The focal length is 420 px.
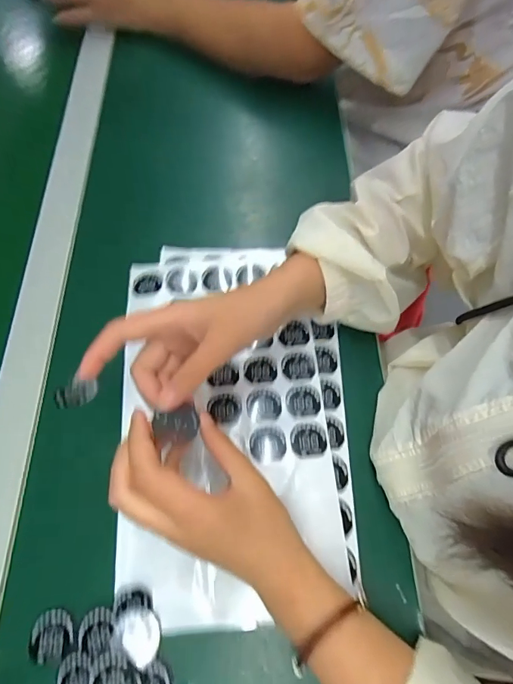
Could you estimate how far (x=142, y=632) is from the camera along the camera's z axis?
0.950ft

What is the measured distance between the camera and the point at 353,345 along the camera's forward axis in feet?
1.215

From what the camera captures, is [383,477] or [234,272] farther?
[234,272]

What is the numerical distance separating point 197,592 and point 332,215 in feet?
0.992

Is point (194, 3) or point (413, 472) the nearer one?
point (413, 472)

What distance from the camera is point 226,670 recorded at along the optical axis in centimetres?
28.5

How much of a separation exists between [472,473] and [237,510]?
0.438ft

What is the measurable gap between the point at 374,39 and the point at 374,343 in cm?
31.8

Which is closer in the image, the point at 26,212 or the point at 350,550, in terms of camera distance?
the point at 350,550

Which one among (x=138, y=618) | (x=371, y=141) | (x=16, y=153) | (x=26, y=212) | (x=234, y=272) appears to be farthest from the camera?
(x=26, y=212)

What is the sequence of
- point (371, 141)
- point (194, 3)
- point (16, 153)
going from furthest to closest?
point (16, 153)
point (371, 141)
point (194, 3)

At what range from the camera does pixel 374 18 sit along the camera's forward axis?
1.387 ft

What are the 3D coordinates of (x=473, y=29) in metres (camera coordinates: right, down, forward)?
(0.252, -0.363, 0.493)

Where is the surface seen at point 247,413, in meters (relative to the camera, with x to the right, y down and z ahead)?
(-0.007, 0.061, 0.362)

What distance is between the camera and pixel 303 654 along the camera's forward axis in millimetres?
249

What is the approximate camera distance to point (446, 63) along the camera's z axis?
1.727ft

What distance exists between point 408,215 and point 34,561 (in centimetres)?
45.7

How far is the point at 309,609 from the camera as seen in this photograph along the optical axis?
252 mm

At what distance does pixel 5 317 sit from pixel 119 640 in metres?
1.620

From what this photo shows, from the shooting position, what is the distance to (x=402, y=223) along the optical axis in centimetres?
36.1

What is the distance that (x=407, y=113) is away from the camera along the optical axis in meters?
0.581

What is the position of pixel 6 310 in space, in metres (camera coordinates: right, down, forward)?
(-0.946, -0.119, 1.604)

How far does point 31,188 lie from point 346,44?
117.9 cm
